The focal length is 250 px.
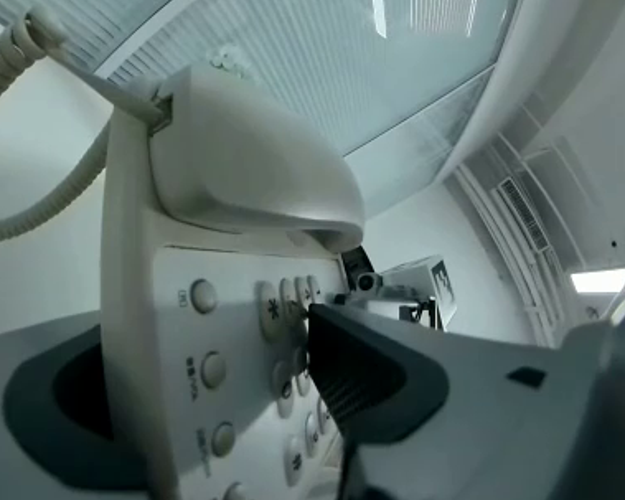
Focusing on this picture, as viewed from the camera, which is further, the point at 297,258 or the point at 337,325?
the point at 297,258

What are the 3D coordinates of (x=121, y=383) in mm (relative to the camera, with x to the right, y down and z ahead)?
(-39, 33, 43)

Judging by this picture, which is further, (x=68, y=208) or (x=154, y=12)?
(x=154, y=12)

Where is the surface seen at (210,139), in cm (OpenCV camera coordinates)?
(-2.2, -2.4, 4.7)

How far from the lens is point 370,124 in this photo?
109.5cm

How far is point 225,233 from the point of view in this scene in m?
0.070

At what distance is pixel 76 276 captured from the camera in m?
0.204

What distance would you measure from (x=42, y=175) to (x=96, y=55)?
1.073 ft

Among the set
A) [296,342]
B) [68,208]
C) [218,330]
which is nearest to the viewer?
[218,330]

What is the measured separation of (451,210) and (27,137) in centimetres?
391.8

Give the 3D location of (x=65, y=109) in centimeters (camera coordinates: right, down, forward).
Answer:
(-37.2, -20.5, 21.4)

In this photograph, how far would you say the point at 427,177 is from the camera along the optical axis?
287.5 cm

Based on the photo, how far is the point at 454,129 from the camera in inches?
71.43

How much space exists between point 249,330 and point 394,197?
299.4 cm

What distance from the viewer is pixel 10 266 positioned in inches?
5.04

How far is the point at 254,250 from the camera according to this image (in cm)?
8.3

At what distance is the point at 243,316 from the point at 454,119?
6.783ft

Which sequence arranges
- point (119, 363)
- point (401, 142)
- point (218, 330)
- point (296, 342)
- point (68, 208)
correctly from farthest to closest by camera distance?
point (401, 142)
point (68, 208)
point (296, 342)
point (218, 330)
point (119, 363)

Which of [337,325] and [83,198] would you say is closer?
[337,325]

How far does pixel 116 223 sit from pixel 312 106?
884 mm

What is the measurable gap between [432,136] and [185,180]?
201.7 centimetres

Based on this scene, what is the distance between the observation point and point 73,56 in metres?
0.232

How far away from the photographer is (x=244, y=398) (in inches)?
2.79
